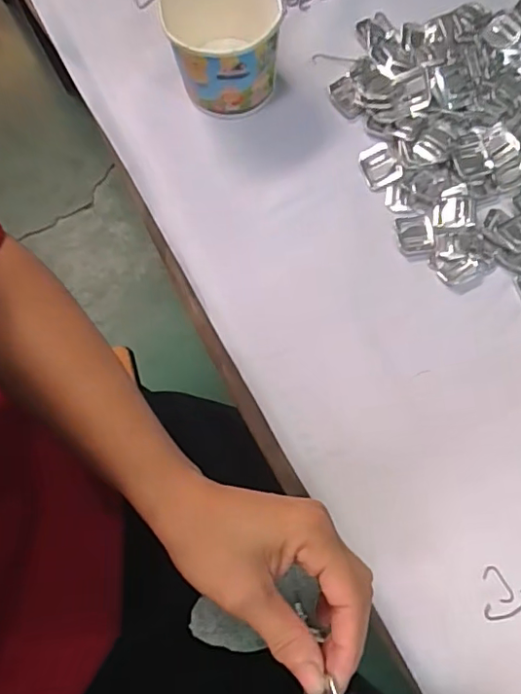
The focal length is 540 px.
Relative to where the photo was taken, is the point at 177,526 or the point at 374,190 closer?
the point at 177,526

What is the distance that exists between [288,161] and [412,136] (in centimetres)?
10.6

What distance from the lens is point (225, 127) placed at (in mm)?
498

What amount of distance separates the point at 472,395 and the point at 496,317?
2.68 inches

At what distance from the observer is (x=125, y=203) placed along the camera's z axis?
1429mm

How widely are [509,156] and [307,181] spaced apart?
6.79 inches

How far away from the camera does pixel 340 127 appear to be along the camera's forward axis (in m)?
0.481

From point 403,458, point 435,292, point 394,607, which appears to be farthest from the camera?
point 435,292

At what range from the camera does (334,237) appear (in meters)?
0.447

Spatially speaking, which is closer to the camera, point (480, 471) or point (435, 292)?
point (480, 471)

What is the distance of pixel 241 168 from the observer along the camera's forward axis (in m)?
0.478

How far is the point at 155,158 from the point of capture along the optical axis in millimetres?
482

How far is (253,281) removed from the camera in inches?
17.27

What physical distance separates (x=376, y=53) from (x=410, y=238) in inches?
7.14

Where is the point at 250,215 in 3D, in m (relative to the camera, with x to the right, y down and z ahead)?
(-0.004, -0.105, 0.458)

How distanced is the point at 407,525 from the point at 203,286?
9.51 inches

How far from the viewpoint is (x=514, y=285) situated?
0.419 meters

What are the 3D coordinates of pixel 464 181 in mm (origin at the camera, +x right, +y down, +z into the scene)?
(172, -135, 446)

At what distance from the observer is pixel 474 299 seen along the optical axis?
0.423 meters

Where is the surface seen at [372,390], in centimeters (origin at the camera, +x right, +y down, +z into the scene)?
(8.8, 3.5, 40.6)

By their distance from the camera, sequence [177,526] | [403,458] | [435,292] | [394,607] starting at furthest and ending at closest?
[435,292] > [403,458] > [394,607] > [177,526]

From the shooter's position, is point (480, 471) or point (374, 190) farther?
point (374, 190)

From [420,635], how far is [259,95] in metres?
0.440
